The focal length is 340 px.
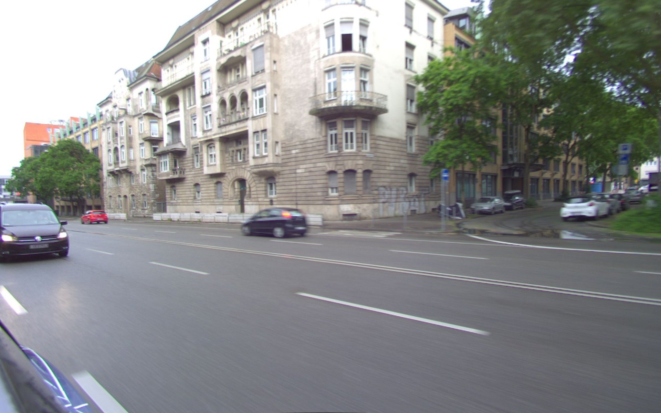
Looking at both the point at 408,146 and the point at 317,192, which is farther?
the point at 408,146

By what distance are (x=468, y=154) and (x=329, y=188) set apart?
1013cm

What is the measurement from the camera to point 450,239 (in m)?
14.2

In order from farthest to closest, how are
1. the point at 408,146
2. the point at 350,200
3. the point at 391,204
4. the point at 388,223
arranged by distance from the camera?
the point at 408,146
the point at 391,204
the point at 350,200
the point at 388,223

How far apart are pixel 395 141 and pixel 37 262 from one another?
74.0 ft

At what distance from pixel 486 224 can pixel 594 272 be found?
534 inches

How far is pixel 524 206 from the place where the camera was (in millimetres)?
34048

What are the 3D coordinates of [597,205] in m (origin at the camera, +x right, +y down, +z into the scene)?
(15.40, 0.04, 19.46)

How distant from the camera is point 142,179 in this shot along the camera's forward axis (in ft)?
155

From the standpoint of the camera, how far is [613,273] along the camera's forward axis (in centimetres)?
704

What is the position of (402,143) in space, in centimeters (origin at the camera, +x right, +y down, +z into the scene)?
(614, -483, 2742)

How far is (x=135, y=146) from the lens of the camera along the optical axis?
156ft

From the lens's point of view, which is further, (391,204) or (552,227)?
(391,204)

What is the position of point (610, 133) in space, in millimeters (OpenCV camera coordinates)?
(39790, -9801, 47848)

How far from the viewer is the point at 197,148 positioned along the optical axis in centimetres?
3714

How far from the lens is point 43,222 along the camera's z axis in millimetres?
12969

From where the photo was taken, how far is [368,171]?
81.9 ft

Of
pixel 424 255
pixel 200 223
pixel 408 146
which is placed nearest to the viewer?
pixel 424 255

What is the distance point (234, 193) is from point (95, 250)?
20.4m

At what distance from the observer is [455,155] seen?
24.1m

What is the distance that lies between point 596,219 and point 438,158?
31.8ft

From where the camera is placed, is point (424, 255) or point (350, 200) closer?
point (424, 255)

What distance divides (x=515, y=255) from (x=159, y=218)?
119 ft
